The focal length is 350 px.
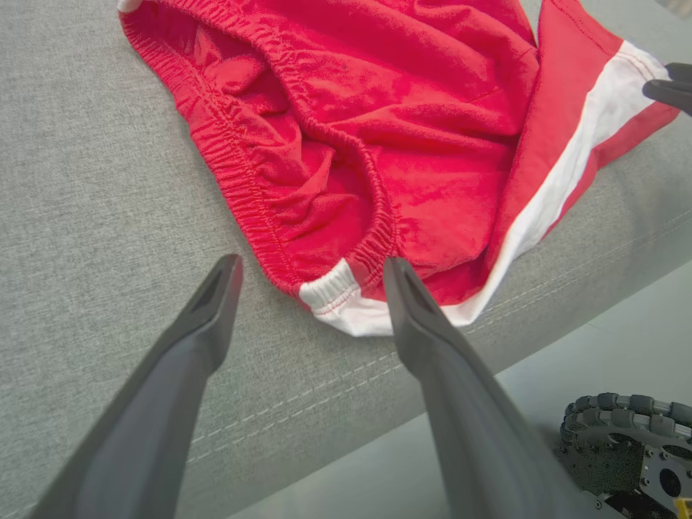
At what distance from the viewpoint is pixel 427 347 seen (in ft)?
0.268

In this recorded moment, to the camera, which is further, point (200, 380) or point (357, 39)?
point (357, 39)

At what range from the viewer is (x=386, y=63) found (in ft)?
0.661

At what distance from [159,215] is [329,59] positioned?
0.115 metres

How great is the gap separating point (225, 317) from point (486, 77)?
8.01 inches

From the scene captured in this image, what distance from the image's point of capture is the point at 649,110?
24.3cm

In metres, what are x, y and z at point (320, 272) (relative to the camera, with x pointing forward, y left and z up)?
(0.152, 0.011, -0.006)

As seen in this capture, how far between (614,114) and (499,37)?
9.6 cm

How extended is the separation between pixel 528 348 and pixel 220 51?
254 millimetres

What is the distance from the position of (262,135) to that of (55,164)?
0.091m

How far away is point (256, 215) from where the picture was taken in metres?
0.145

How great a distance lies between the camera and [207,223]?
14.9 cm

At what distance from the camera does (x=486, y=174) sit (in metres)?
0.199

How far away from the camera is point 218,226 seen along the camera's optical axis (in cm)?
15.0

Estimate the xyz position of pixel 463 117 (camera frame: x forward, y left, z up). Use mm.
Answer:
(192, -62, 75)

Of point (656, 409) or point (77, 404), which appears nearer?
point (77, 404)

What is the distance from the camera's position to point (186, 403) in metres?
0.068

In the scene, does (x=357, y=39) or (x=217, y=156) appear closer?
(x=217, y=156)

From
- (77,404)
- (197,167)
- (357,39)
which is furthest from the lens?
(357,39)

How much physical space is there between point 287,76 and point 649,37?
0.415 m

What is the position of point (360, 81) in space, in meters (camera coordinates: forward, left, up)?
(0.181, -0.008, 0.093)

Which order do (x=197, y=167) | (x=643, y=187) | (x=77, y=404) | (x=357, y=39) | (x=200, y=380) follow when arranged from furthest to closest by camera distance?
(x=643, y=187), (x=357, y=39), (x=197, y=167), (x=77, y=404), (x=200, y=380)

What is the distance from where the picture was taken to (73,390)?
11.7 cm
